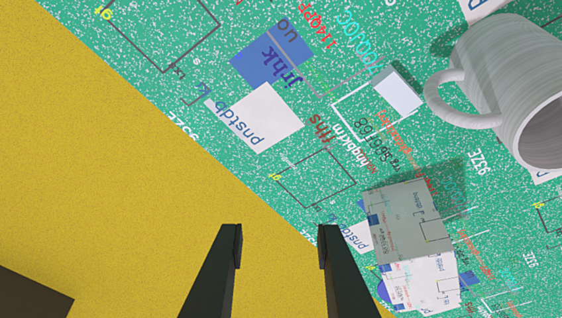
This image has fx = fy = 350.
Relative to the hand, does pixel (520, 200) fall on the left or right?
right
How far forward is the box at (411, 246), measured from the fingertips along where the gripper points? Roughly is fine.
approx. 11 cm
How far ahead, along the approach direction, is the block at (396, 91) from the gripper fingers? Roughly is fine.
approx. 18 cm
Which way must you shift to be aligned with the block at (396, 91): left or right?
right
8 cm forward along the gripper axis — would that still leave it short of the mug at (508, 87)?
yep
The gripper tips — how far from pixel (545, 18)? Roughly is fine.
approx. 28 cm
